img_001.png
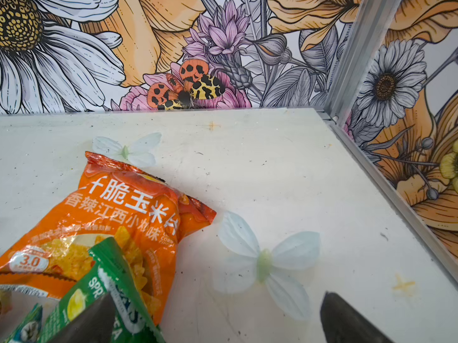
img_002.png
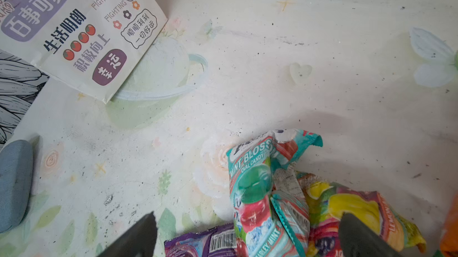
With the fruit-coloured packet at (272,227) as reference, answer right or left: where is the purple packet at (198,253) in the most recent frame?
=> left
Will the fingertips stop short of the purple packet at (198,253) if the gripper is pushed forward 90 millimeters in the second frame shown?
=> no
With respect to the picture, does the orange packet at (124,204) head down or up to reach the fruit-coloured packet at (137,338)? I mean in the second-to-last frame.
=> down
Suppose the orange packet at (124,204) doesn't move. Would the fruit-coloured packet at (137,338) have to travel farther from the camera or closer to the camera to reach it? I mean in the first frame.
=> farther
